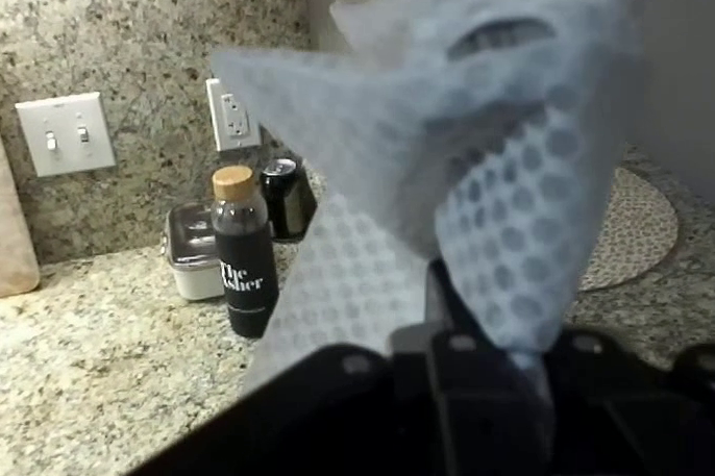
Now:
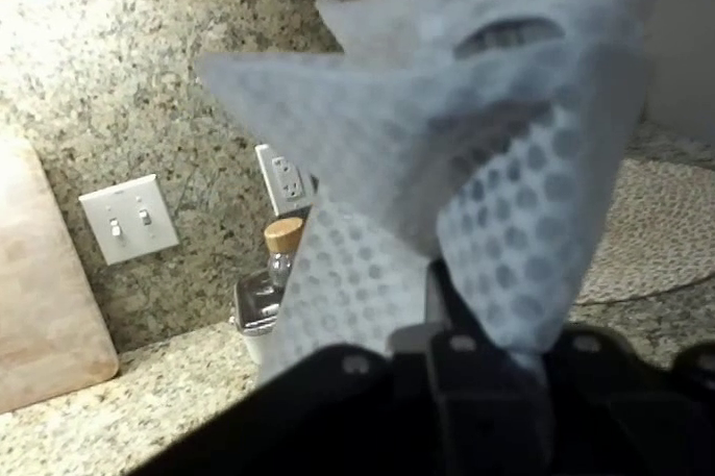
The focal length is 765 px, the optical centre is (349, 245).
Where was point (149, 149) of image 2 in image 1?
[96, 66]
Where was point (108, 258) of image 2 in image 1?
[39, 170]
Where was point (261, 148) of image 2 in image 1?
[211, 82]
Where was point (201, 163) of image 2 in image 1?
[148, 87]
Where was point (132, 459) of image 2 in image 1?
[53, 382]
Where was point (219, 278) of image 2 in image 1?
[151, 204]
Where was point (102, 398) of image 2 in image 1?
[20, 310]
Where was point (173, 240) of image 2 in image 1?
[109, 160]
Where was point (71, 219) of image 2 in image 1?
[4, 125]
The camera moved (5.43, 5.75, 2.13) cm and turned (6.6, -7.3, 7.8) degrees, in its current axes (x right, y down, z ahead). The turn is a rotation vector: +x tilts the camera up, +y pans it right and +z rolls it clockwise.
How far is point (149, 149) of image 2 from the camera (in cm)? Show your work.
In image 1: (96, 66)
Lens distortion: small
With the camera's turn undone = (96, 66) rotated by (-6.6, 7.3, -7.8) degrees = (189, 189)
Shift in x = 189 - 149 = 40 px
Pixels from centre = 189 - 349 = -160 px
Depth = (focal length × move right - pixels from centre × move ahead) / shift = (765 × 5.43 - (-160) × 2.13) / 40 = (4153.95 - (-340.8)) / 40 = 4494.75 / 40 = 112.4 cm
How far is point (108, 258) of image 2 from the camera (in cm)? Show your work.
In image 1: (39, 170)
Lens distortion: small
With the camera's turn undone = (39, 170) rotated by (-6.6, 7.3, -7.8) degrees = (147, 294)
Shift in x = 147 - 108 = 39 px
Pixels from centre = 147 - 349 = -202 px
Depth = (focal length × move right - pixels from centre × move ahead) / shift = (765 × 5.43 - (-202) × 2.13) / 39 = (4153.95 - (-430.26)) / 39 = 4584.21 / 39 = 117.5 cm
